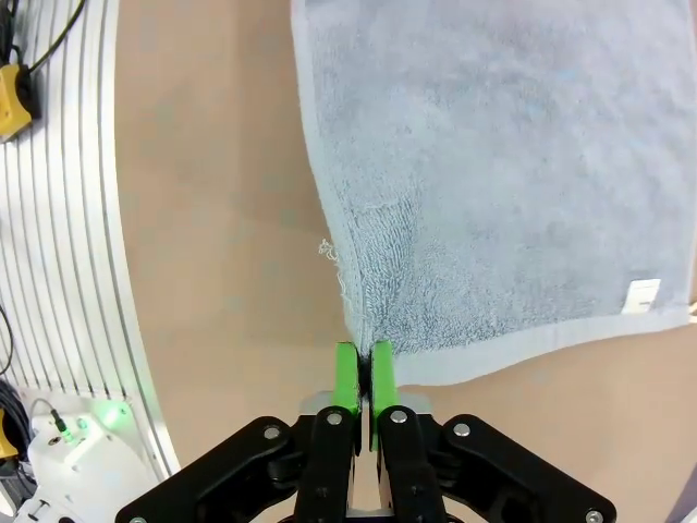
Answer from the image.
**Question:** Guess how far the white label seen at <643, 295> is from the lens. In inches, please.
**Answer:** approx. 9.6 in

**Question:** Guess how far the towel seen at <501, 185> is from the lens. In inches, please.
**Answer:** approx. 9.0 in

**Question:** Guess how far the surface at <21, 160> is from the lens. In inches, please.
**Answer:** approx. 14.5 in

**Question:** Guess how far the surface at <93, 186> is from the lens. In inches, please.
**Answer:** approx. 14.8 in

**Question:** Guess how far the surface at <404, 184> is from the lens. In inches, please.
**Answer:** approx. 8.9 in

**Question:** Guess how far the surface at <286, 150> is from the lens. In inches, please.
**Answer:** approx. 9.2 in

